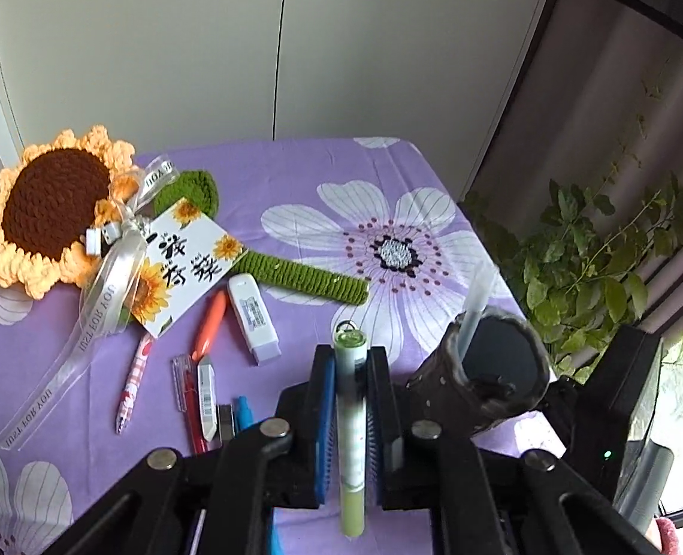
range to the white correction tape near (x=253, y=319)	277 millimeters.
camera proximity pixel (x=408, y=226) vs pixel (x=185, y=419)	Pixel (x=185, y=419).
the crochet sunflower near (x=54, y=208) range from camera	250 millimeters.
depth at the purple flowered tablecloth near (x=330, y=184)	415 millimeters.
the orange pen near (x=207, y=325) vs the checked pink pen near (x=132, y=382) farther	The orange pen.
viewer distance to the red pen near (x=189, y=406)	236 millimeters.
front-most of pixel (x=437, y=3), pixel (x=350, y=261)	Pixel (x=350, y=261).
